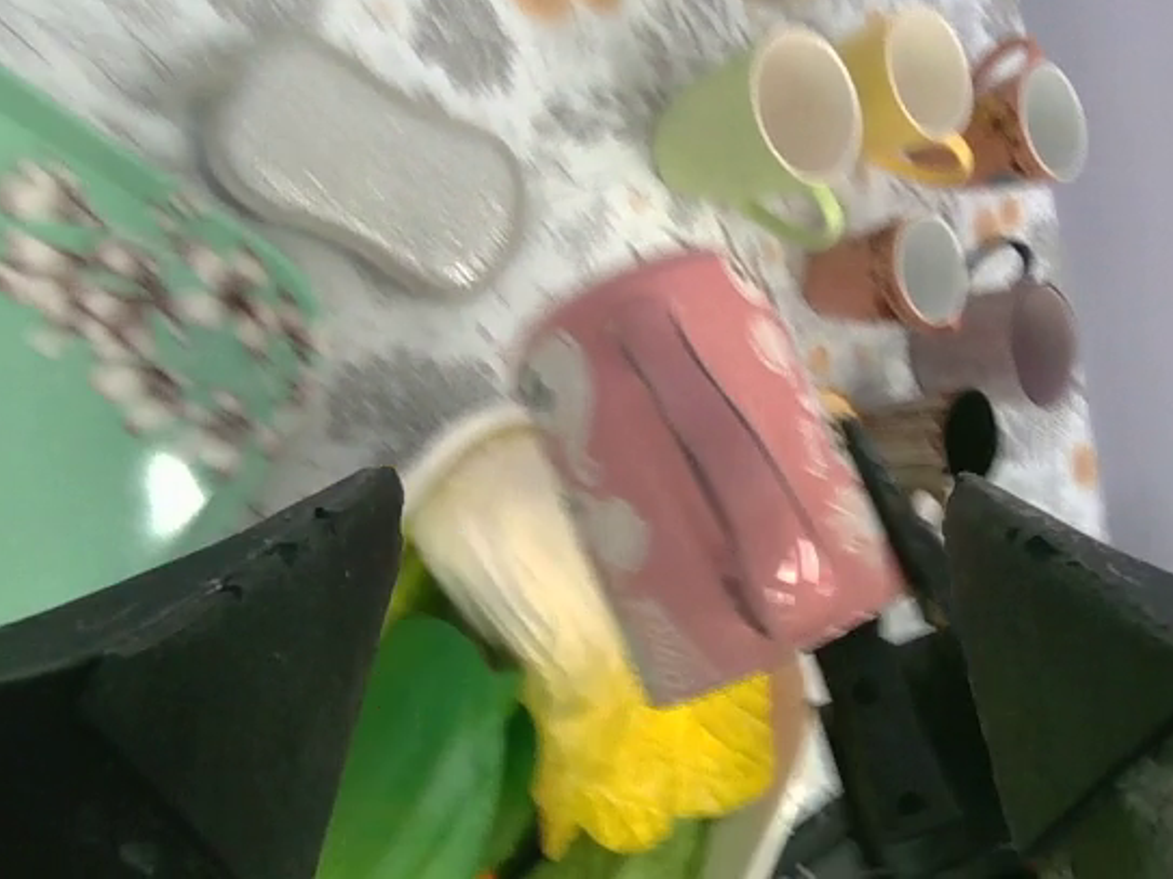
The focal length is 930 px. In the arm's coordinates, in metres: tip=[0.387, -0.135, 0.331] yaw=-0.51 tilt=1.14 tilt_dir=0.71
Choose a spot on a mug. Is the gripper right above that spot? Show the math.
Mug: at (722, 512)
Where the gripper would land: (235, 498)
Error right in the image: about 0.067 m
Error up in the image: about -0.004 m
Image right, in the arm's axes = (cos(yaw), sin(yaw)) = (cos(-0.51), sin(-0.51)) = (0.873, -0.488)
Image up, in the arm's axes = (-sin(yaw), cos(yaw)) = (0.488, 0.873)
Move = error right * image right + error up * image up = 0.067 * (0.873, -0.488) + (-0.004) * (0.488, 0.873) = (0.057, -0.036) m
Goal = tip + move = (0.387, -0.135) + (0.057, -0.036) = (0.444, -0.171) m
Distance to move = sqrt(0.057^2 + (-0.036)^2) = 0.067 m
Lined up (within 0.02 m)? 0.067 >= 0.02, so no
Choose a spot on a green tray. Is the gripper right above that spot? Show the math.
Green tray: at (35, 327)
Where the gripper would land: (235, 498)
Error right in the image: about -0.076 m
Error up in the image: about 0.065 m
Image right, in the arm's axes = (cos(yaw), sin(yaw)) = (cos(-0.51), sin(-0.51)) = (0.873, -0.488)
Image up, in the arm's axes = (-sin(yaw), cos(yaw)) = (0.488, 0.873)
Move = error right * image right + error up * image up = -0.076 * (0.873, -0.488) + 0.065 * (0.488, 0.873) = (-0.035, 0.094) m
Goal = tip + move = (0.387, -0.135) + (-0.035, 0.094) = (0.352, -0.041) m
Distance to move = sqrt((-0.035)^2 + 0.094^2) = 0.100 m
Lined up (within 0.02 m)? 0.100 >= 0.02, so no
